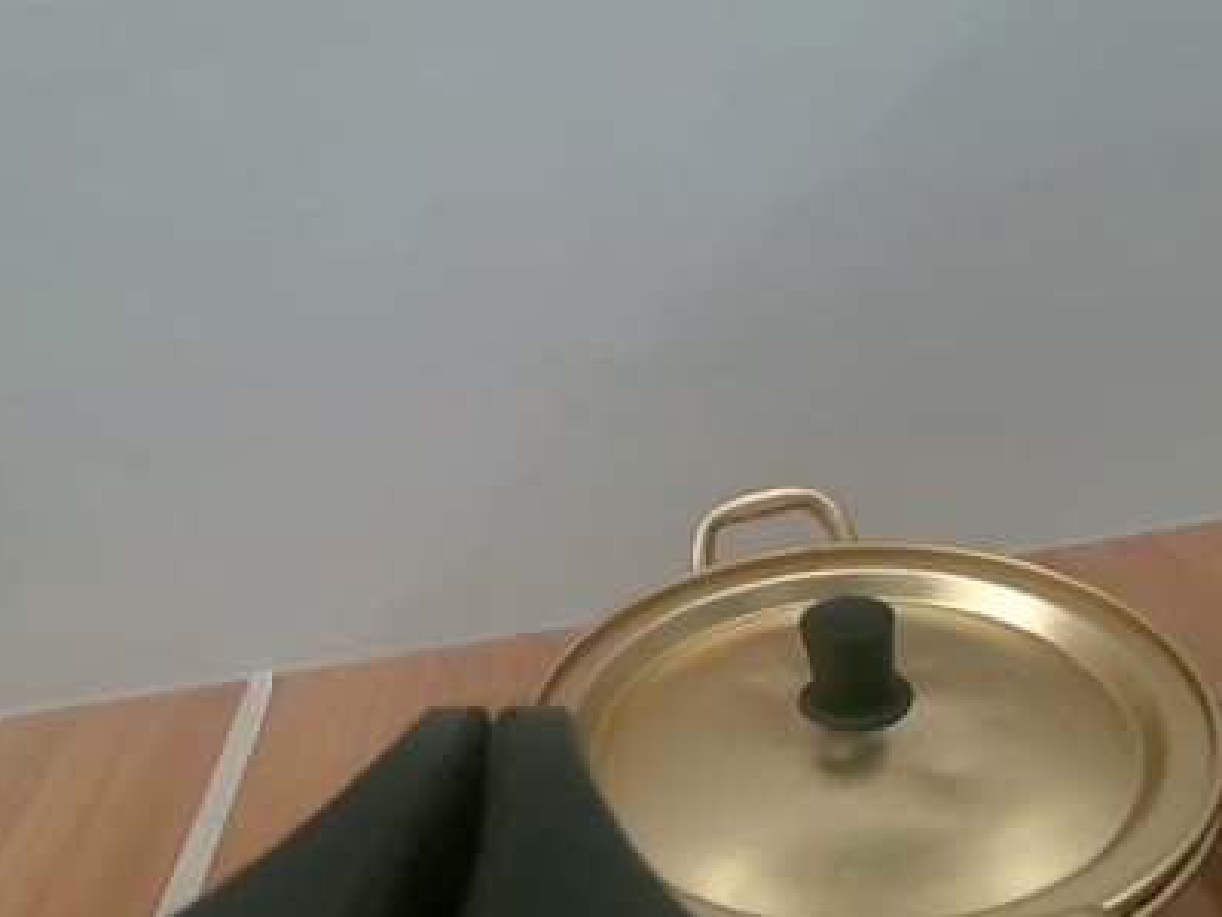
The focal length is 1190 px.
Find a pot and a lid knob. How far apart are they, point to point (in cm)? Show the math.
Pot: at (924, 774), depth: about 27.1 cm
Lid knob: at (853, 692), depth: about 28.9 cm
Gap across the image: about 2.0 cm
Depth gap = 28.9 - 27.1 = 1.8 cm
Total distance = sqrt(gap across the image^2 + depth gap^2) = sqrt(2.0^2 + 1.8^2) = 2.7 cm
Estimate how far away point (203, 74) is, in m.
0.420
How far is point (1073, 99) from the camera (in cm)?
44.5
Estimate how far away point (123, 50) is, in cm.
41.4
